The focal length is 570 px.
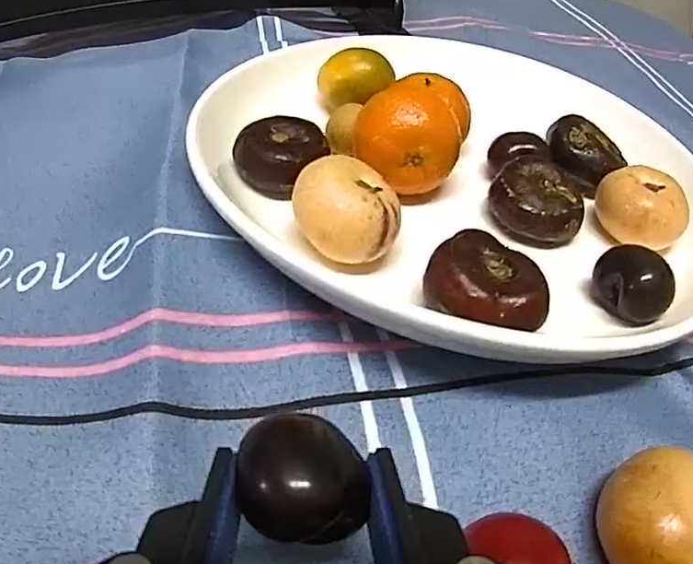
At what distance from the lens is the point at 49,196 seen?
0.751 ft

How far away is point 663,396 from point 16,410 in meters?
0.223

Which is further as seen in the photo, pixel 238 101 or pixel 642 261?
pixel 238 101

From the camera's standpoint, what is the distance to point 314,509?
101mm

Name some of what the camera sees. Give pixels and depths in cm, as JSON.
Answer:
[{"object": "dark plum", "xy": [301, 492], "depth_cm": 9.9}]

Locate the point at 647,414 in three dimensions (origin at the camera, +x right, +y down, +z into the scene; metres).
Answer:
(0.108, 0.045, 0.178)

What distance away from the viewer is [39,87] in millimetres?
313

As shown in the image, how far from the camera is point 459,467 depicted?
0.520 feet

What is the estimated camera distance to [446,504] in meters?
0.151

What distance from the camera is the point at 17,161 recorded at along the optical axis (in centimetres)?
25.0

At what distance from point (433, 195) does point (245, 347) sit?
0.388ft

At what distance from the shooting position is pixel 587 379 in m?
0.186

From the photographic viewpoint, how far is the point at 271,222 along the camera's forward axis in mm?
214

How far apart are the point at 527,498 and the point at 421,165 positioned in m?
0.133

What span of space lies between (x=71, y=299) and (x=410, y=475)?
13.1 centimetres

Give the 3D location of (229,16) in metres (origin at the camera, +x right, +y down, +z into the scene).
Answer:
(-0.084, -0.202, 0.388)

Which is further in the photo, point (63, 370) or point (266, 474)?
point (63, 370)

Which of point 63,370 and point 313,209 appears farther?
point 313,209
